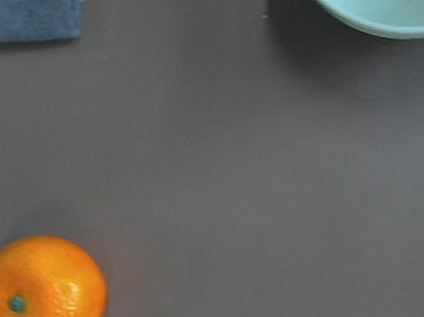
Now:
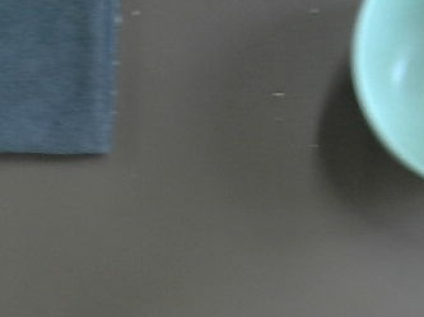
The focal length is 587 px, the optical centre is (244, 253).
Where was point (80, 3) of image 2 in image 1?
out of view
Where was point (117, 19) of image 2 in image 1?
out of view
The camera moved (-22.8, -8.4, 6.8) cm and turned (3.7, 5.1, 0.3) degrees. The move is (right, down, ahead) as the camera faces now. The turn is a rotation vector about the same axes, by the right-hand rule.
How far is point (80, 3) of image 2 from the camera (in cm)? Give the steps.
Match in image 1: out of view, so can't triangulate
Depth ≈ 34.8 cm
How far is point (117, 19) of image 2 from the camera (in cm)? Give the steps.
Match in image 1: out of view, so can't triangulate
Depth ≈ 34.0 cm
